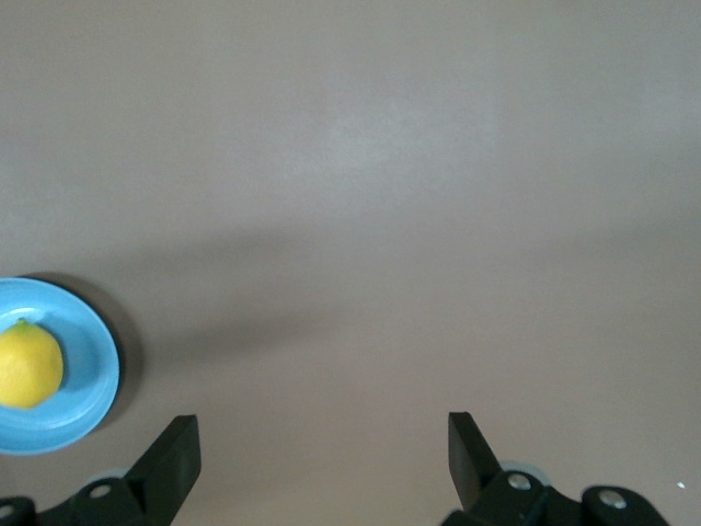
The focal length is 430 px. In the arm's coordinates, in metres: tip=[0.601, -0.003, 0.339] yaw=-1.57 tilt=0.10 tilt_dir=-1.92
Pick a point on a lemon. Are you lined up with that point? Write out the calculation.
Lemon: at (30, 353)
Where the gripper would land: (312, 272)
Offset right in the picture ~ -0.289 m
Offset up in the picture ~ -0.068 m
Picture right, in the arm's axes = (cos(yaw), sin(yaw)) = (cos(-1.57), sin(-1.57)) = (0.001, -1.000)
Picture up, in the arm's axes = (-sin(yaw), cos(yaw)) = (1.000, 0.001)
Move = offset right * picture right + offset up * picture up = -0.289 * (0.001, -1.000) + (-0.068) * (1.000, 0.001) = (-0.068, 0.289) m
New position = tip + move = (0.601, -0.003) + (-0.068, 0.289) = (0.533, 0.286) m
Distance to move = sqrt((-0.068)**2 + 0.289**2) = 0.297 m
Lined up (within 0.02 m)? 0.297 >= 0.02, so no
